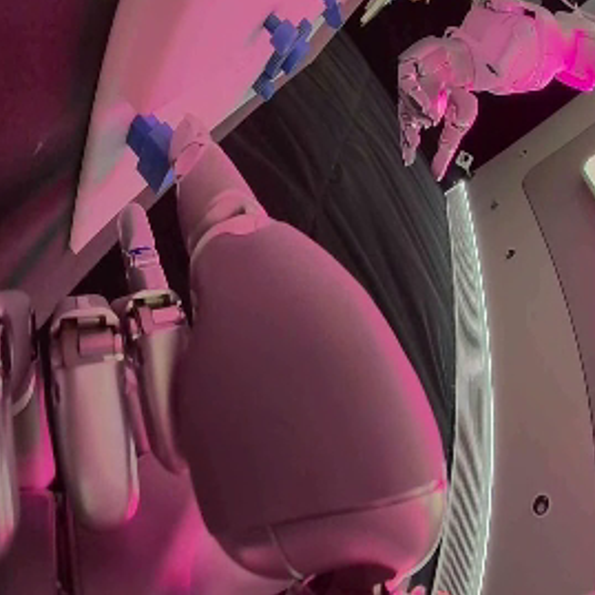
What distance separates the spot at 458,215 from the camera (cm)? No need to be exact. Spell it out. Two hundred forty-nine centimetres
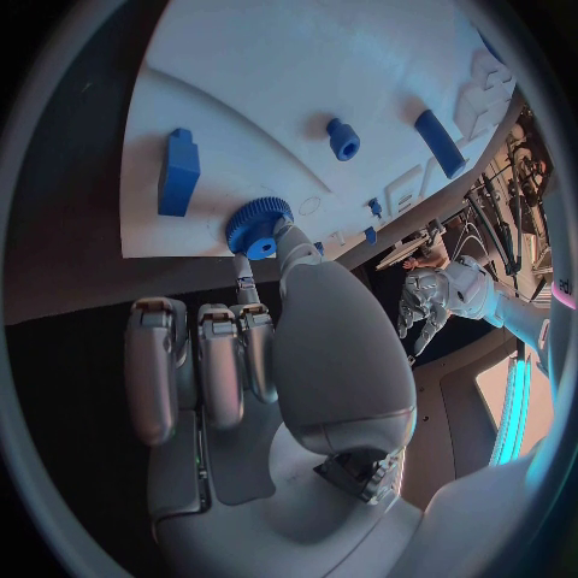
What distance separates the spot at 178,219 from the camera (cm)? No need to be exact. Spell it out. Ten centimetres
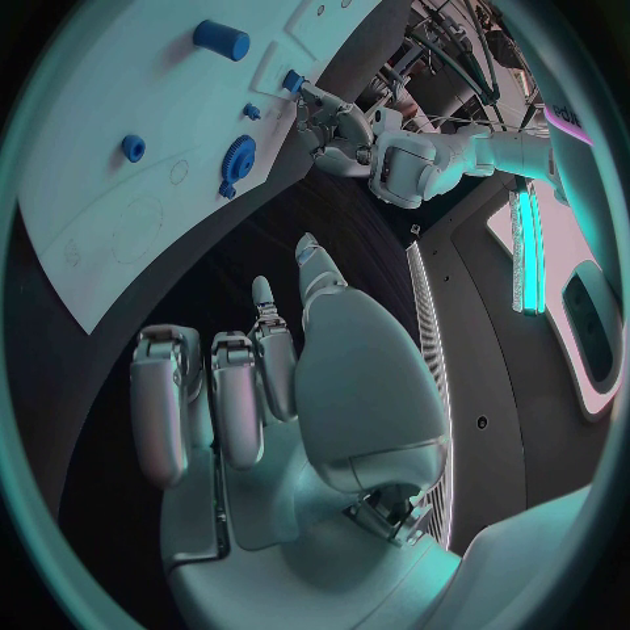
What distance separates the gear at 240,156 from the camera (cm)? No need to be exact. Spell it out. Nineteen centimetres
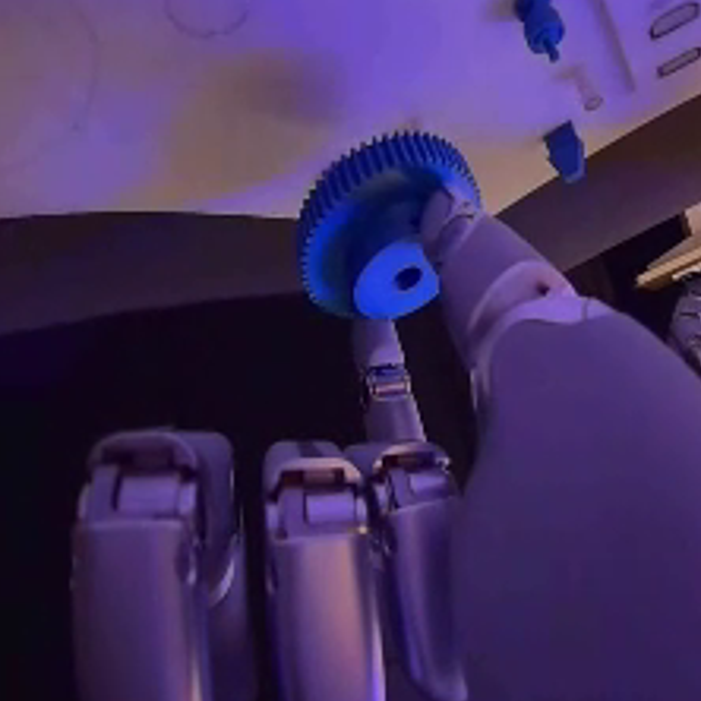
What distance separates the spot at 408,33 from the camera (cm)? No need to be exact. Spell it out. Thirteen centimetres
